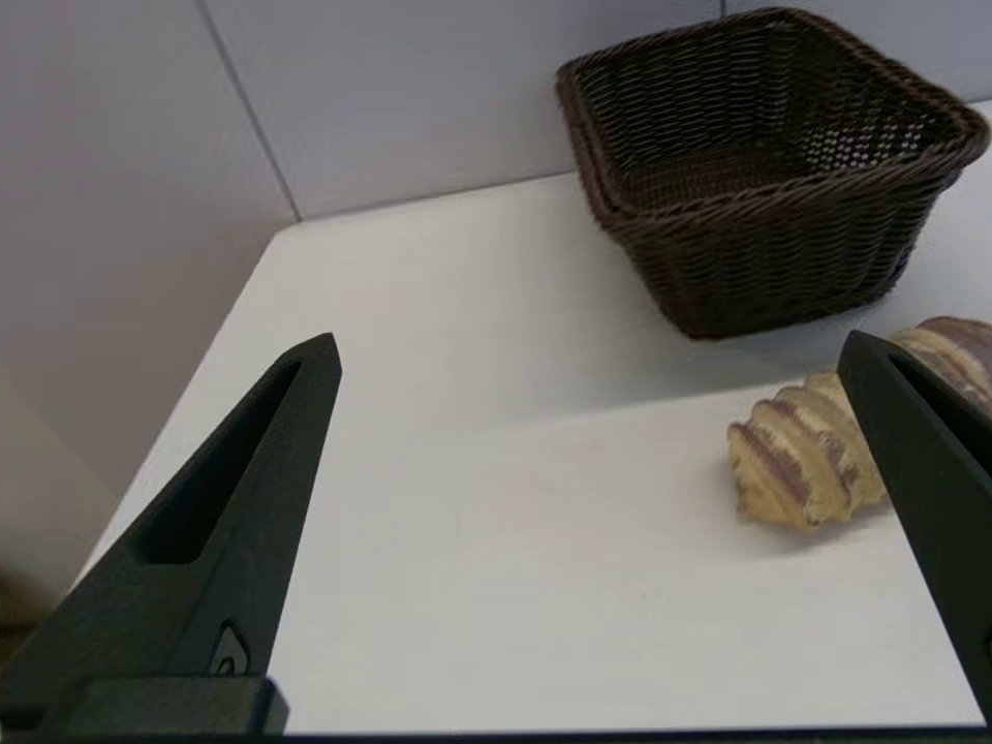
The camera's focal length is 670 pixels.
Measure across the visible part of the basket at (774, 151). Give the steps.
Physical size ≈ 19.5 cm
Opposite edges: (595, 214), (972, 111)
Apparent size = √((972 - 595)² + (214 - 111)²) = 391 px
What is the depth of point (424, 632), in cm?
29.4
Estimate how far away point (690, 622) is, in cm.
27.5
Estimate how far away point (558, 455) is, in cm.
35.8
